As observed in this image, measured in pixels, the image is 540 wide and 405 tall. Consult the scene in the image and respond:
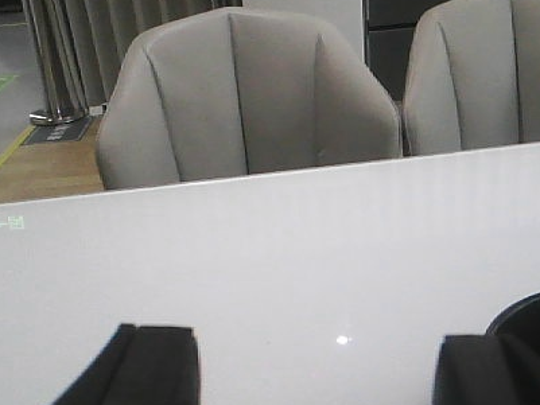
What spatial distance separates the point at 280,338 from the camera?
53.8 centimetres

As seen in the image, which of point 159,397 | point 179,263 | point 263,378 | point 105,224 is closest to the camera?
point 159,397

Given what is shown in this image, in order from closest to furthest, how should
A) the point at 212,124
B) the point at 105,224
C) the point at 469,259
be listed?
the point at 469,259
the point at 105,224
the point at 212,124

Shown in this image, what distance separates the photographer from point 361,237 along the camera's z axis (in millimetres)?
686

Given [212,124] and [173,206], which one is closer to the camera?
[173,206]

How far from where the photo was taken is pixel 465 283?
1.923 feet

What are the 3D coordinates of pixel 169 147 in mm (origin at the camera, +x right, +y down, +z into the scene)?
(-164, -90, 1093)

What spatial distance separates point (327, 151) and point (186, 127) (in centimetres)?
23.9

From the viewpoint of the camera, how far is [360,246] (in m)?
0.669

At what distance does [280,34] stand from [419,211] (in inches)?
20.26

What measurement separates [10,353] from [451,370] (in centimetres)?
52.7

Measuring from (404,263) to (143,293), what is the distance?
0.250 metres

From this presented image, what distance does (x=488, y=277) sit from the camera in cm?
59.2

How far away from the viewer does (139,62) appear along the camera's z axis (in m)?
1.081

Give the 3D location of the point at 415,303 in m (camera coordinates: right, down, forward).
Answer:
(0.126, 0.088, 0.565)

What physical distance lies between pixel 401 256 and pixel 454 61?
1.988ft

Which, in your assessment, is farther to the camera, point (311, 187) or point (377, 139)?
point (377, 139)

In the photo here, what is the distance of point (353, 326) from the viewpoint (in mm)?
543

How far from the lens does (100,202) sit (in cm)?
82.8

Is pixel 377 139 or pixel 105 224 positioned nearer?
pixel 105 224

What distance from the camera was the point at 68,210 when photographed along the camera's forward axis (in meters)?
0.814

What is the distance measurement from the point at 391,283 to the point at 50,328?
303 millimetres

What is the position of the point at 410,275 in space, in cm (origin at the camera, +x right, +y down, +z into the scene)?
(13.1, 6.8, 61.0)
